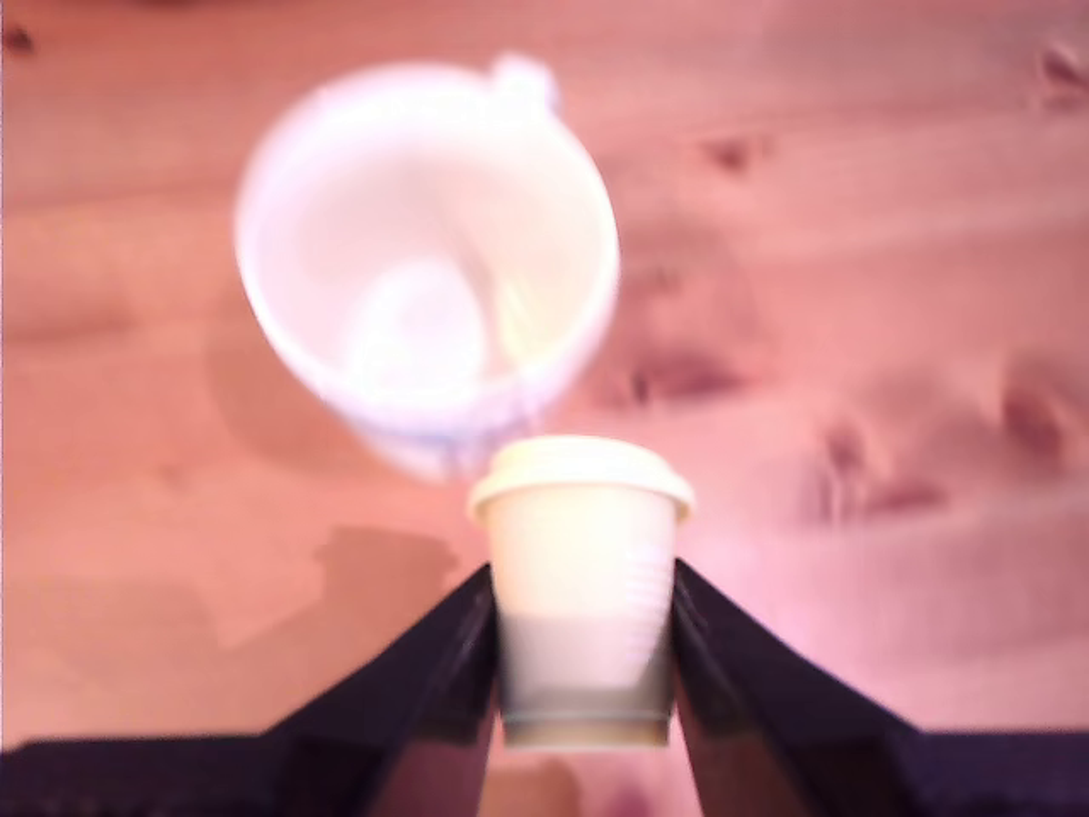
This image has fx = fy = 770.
Planning a pinch grasp on the coffee capsule at [582, 577]: how wide is it?
roughly 2.7 cm
How long do you think the coffee capsule at [582, 577] is?
4.3 cm, roughly.
Estimate depth: the blurred mug at [424, 256].
Close to 24.7 cm.
